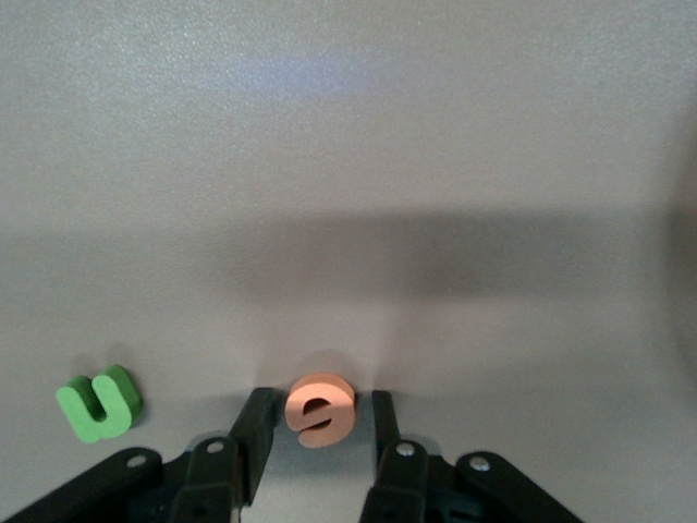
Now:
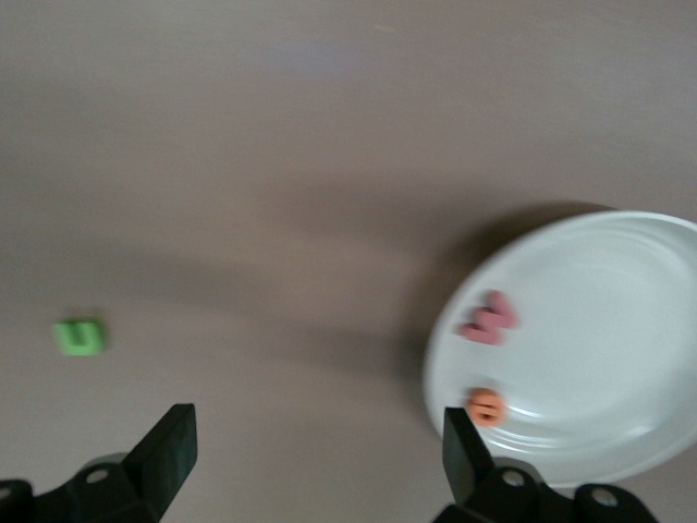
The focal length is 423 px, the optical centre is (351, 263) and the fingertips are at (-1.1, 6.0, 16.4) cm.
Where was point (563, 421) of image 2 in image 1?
out of view
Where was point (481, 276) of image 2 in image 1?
out of view
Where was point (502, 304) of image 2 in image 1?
out of view
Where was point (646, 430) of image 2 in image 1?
out of view
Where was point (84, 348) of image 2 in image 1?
[104, 424]
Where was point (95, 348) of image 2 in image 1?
[120, 421]
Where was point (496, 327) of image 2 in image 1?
out of view
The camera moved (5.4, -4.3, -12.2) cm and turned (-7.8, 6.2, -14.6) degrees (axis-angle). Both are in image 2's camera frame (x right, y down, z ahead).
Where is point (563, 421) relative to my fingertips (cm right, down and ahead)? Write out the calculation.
Match in image 1: out of view, so can't triangulate
Depth by eye ≈ 29.7 cm
Right of the camera ≈ 15.1 cm
Down from the camera ≈ 11.2 cm
Offset = (right, down, depth) - fingertips = (15.1, 11.2, 29.7) - (-1.1, 6.0, 16.4) = (16.2, 5.2, 13.3) cm
Between the fingers? no
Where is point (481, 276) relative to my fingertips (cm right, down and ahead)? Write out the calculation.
Match in image 1: out of view, so can't triangulate
Depth by eye ≈ 23.7 cm
Right of the camera = (x - centre x) * depth / focal length = (481 - 351) * 23.7 / 423 = 7.3 cm
Down from the camera = (y - centre y) * depth / focal length = (276 - 263) * 23.7 / 423 = 0.7 cm
Offset = (right, down, depth) - fingertips = (7.3, 0.7, 23.7) - (-1.1, 6.0, 16.4) = (8.4, -5.3, 7.3) cm
Between the fingers? no
